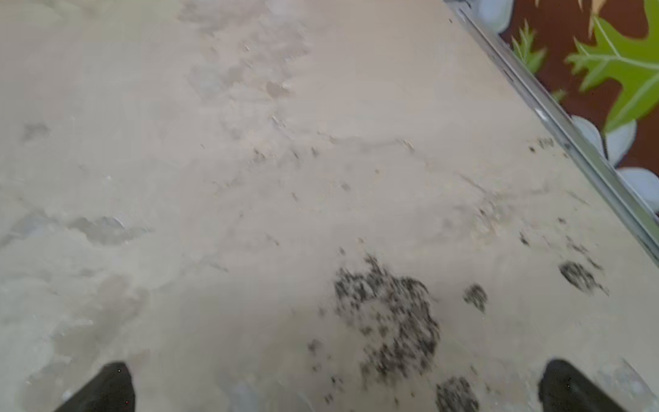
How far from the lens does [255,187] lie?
0.243m

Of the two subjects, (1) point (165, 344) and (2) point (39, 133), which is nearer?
(1) point (165, 344)

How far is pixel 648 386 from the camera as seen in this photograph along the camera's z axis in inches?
7.59

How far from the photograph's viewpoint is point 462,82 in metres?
0.313

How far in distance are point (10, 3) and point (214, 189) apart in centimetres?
27.9

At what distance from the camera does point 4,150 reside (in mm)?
248

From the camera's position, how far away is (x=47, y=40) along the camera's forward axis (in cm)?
31.4

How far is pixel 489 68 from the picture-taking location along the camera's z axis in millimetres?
326

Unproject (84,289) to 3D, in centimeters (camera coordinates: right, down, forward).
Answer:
(-11.6, 3.6, 20.2)

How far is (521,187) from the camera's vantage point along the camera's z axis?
0.836ft

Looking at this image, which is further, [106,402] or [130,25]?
[130,25]

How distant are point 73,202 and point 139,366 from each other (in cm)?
9.9

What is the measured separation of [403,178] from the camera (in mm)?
254

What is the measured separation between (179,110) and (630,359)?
0.933ft

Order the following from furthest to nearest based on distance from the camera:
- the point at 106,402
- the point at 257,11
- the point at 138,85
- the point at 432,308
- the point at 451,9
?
the point at 451,9 > the point at 257,11 > the point at 138,85 > the point at 432,308 > the point at 106,402

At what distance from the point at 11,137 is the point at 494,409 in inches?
11.83

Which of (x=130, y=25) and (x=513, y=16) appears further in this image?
(x=513, y=16)

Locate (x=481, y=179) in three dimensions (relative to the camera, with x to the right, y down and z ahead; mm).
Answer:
(95, -17, 256)

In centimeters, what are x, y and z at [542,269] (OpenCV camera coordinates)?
(11.3, 3.0, 22.3)

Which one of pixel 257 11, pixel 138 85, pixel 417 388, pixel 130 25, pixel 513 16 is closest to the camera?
pixel 417 388

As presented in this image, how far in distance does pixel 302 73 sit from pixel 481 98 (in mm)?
138

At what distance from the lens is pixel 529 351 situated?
0.198 metres

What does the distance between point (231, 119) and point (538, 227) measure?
201 mm
